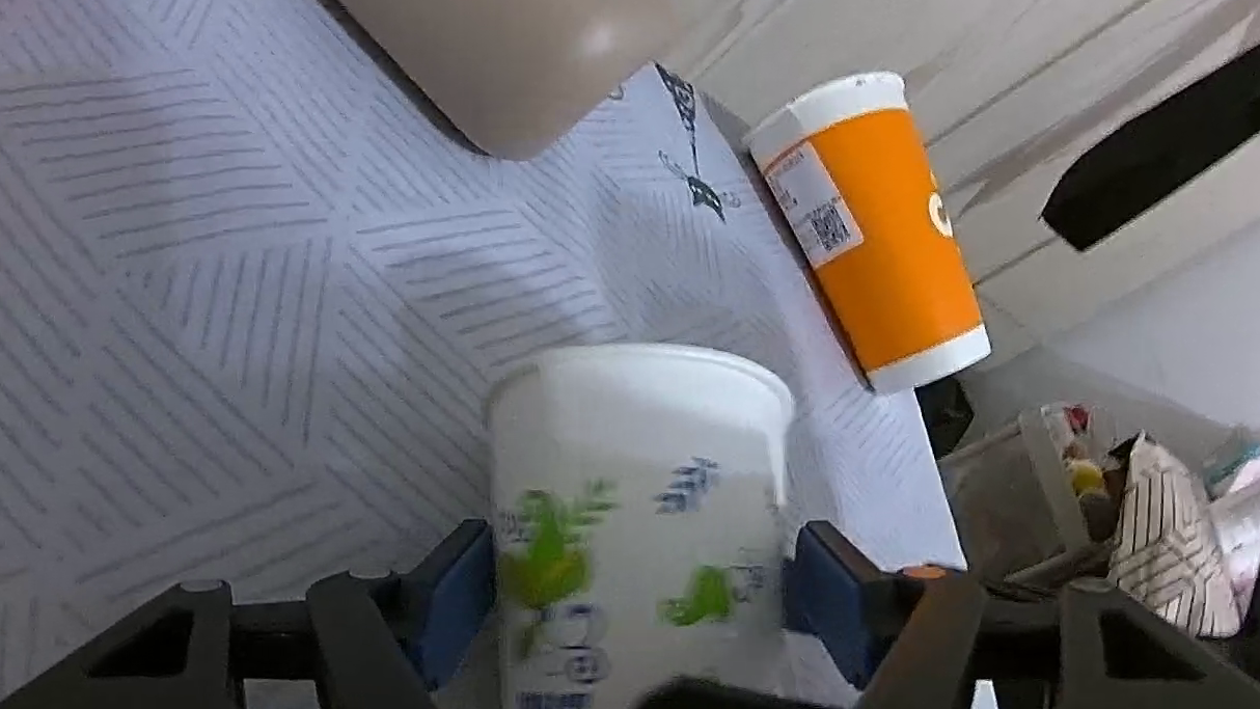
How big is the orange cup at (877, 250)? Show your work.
Actual size ≈ 13.6 cm
Endpoints: (816, 88), (928, 382)
Size in pixels = √((928 − 816)² + (382 − 88)²) = 315 px
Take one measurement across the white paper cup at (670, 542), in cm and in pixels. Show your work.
Actual size ≈ 5.0 cm
Endpoints: (498, 552), (780, 537)
Size in pixels = √((780 − 498)² + (552 − 537)²) = 282 px
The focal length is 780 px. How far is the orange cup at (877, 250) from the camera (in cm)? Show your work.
Distance = focal length × actual size / size in pixels = 780 × 13.6 / 315 = 33.7 cm
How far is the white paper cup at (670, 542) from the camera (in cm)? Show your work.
Distance = focal length × actual size / size in pixels = 780 × 5.0 / 282 = 13.8 cm
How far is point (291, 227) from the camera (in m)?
0.165
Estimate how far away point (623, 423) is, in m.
0.129
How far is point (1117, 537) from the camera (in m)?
0.591
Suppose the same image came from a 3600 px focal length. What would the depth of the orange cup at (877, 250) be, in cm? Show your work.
Distance = focal length × actual size / size in pixels = 3600 × 13.6 / 315 = 155.4 cm
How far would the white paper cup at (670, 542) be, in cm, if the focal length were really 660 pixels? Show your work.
Distance = focal length × actual size / size in pixels = 660 × 5.0 / 282 = 11.7 cm
